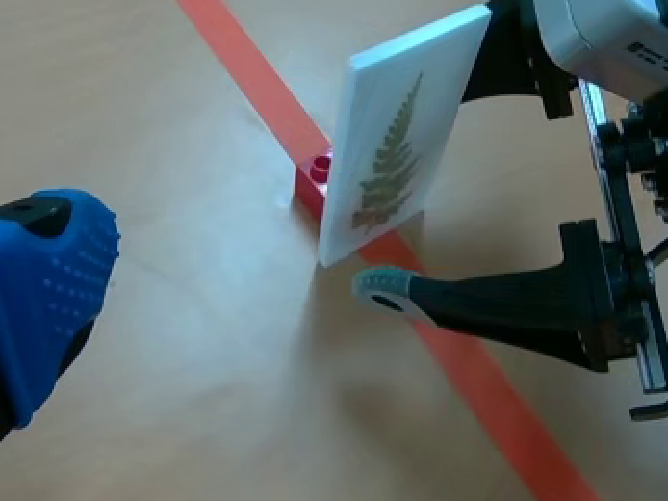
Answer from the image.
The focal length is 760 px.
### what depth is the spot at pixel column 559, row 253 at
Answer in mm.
325 mm.

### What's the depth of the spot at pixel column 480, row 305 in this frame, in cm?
23.0 cm.

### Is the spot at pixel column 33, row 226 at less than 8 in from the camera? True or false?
True.

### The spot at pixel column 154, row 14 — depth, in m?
0.354 m.

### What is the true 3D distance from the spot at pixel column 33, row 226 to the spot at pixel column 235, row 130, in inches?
9.4 in.

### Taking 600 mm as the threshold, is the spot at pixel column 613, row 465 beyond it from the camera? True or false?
False.

